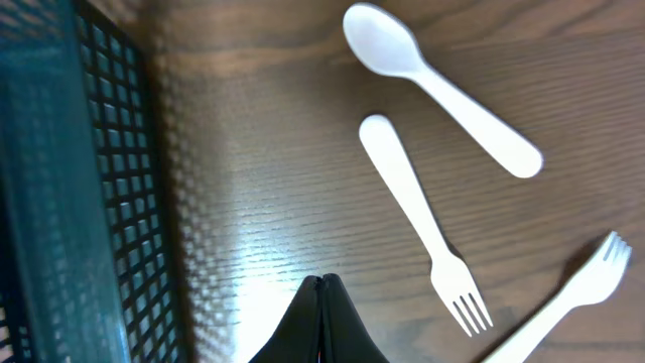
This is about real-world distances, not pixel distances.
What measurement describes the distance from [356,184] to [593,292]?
17.6 cm

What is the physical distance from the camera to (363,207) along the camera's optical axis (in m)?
0.22

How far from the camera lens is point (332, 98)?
0.21 metres

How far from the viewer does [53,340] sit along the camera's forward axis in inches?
8.76

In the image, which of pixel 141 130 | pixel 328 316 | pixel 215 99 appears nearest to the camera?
pixel 328 316

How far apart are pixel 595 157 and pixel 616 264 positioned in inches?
2.93

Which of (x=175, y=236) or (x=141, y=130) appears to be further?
(x=175, y=236)

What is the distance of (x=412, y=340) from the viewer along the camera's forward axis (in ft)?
0.76

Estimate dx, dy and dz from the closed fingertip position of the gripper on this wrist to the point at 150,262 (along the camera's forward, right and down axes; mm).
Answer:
(87, -94, 11)

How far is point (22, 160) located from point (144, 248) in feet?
0.38

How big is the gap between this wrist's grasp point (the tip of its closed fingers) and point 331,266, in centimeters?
13.3

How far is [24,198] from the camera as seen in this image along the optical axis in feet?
0.70

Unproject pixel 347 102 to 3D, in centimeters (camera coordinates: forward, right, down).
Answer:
(21.5, 1.8, -5.1)

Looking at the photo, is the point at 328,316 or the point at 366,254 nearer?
the point at 328,316

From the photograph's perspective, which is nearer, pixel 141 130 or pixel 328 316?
pixel 328 316

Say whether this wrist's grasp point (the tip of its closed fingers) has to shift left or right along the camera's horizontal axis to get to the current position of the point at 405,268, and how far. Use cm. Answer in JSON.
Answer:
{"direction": "right", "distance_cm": 6.0}

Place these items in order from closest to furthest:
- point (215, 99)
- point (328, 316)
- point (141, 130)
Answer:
point (328, 316) → point (141, 130) → point (215, 99)

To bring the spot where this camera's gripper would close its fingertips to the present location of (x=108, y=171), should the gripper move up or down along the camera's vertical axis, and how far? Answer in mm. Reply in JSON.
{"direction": "up", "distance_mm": 39}

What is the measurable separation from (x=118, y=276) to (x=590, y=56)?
0.995ft

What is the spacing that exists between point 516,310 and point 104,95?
286 mm

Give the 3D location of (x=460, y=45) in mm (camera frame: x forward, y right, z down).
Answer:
(213, 92, -88)

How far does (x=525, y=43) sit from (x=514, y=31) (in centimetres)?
1.1

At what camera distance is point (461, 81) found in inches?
8.46

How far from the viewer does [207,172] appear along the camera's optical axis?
0.22 metres

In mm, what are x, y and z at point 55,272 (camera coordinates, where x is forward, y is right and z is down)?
(220, -179, 63)

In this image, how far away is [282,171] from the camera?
0.22 meters

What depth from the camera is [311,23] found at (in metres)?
0.21
